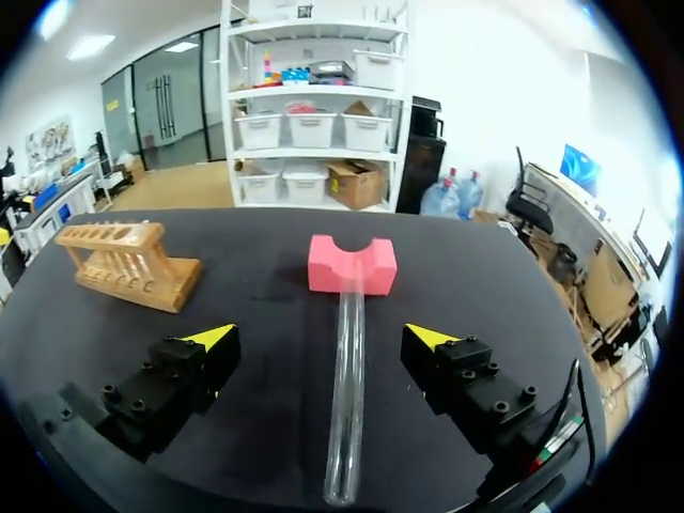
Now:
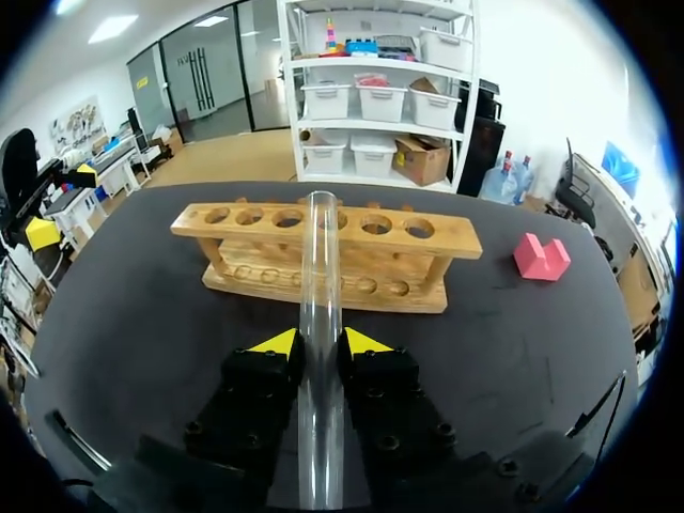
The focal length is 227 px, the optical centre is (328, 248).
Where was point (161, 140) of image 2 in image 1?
[124, 166]
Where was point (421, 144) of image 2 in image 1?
[355, 169]
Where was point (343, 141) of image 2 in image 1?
[278, 170]
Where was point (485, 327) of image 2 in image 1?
hidden
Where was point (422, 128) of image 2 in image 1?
[353, 152]
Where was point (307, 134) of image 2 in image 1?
[240, 164]
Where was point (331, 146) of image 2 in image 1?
[265, 176]
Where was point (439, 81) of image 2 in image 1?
[378, 104]
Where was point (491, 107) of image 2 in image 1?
[432, 125]
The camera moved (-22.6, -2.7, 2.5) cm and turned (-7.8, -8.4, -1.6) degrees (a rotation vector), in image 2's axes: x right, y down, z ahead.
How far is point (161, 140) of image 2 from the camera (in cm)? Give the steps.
Match in image 1: (124, 166)
Lens distortion: too large to triangulate
Depth by eye ≈ 258.4 cm
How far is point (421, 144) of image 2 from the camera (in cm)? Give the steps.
Match in image 1: (355, 169)
Lens distortion: too large to triangulate
Depth by eye ≈ 132.8 cm
